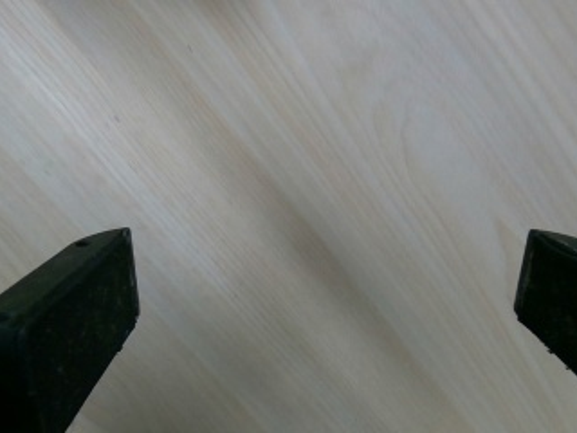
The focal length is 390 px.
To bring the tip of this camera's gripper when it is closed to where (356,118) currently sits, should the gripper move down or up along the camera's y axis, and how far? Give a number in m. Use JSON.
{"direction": "up", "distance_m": 0.050}

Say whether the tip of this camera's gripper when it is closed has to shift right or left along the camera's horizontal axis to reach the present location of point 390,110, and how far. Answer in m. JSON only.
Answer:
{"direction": "right", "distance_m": 0.035}

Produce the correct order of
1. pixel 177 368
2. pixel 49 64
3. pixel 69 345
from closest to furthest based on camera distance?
pixel 69 345, pixel 49 64, pixel 177 368

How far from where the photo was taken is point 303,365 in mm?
194

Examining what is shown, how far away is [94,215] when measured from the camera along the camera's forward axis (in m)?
0.18

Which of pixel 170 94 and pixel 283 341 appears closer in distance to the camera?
pixel 170 94

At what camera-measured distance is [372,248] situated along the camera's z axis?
0.605ft

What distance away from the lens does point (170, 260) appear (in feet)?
0.60

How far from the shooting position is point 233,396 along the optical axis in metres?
0.20

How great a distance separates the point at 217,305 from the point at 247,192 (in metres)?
0.06

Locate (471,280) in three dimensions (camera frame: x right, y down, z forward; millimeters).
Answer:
(89, 31, 189)

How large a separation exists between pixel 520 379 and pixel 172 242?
0.621 feet

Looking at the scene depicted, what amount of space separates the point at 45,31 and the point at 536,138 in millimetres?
218

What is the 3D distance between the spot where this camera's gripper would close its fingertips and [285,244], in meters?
0.07

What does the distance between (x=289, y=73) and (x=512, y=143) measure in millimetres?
107

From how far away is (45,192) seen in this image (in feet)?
0.57

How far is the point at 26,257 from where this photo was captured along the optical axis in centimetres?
17.8

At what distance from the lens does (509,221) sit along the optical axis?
184mm

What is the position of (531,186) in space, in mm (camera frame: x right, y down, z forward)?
(114, -14, 182)

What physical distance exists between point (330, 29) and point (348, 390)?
0.17m

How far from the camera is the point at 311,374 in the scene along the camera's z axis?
19.5 centimetres

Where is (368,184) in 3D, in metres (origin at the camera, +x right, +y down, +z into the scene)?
(0.037, -0.014, 0.178)

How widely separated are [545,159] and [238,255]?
0.15 m

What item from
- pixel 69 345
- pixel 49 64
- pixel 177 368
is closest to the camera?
pixel 69 345

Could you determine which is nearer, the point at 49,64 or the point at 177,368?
the point at 49,64

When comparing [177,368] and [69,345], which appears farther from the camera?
[177,368]

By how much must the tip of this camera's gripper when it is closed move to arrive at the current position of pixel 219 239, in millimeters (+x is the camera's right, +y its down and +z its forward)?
(-41, 4, 68)
